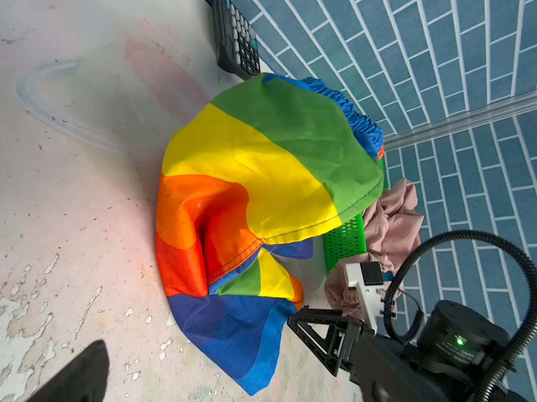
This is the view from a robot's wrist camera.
The forward offset of the black calculator at (237, 45) from the gripper's fingertips along the gripper's pointing direction is 422 millimeters.
In the gripper's frame, the black calculator at (237, 45) sits relative to its pointing line, up or down, at 117 millimeters up.
The sideways correction needed to align the end effector with the black calculator at (237, 45) is 15 millimeters right.
